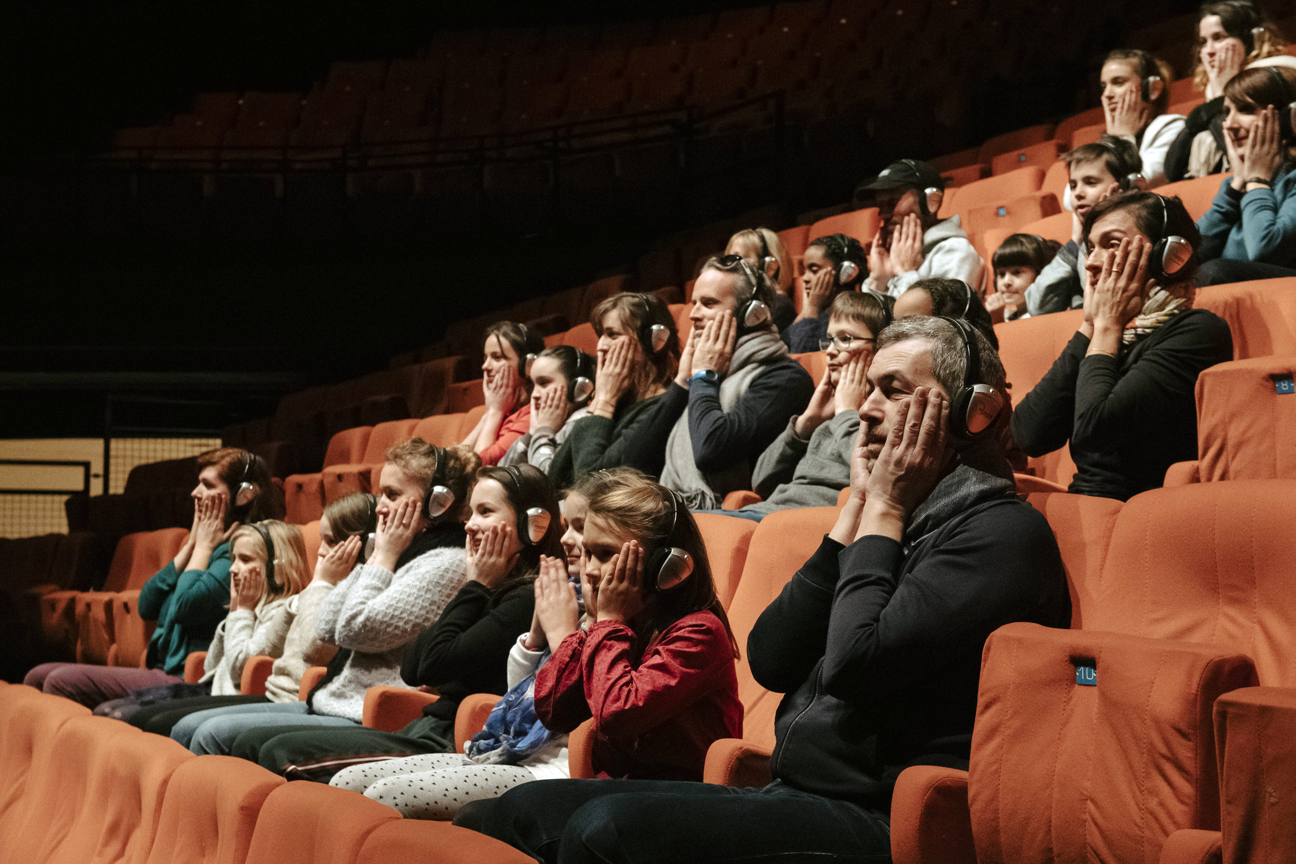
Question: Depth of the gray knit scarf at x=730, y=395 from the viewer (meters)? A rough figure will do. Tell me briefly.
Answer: 4.5 m, roughly.

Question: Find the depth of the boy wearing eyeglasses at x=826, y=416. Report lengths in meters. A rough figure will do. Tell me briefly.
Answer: Looks like 4.2 m.

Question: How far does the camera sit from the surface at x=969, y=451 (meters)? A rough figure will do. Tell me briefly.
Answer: 3.2 m.

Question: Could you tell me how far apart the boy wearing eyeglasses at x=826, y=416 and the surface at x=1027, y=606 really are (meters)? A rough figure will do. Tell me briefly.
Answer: 1.2 m or so.

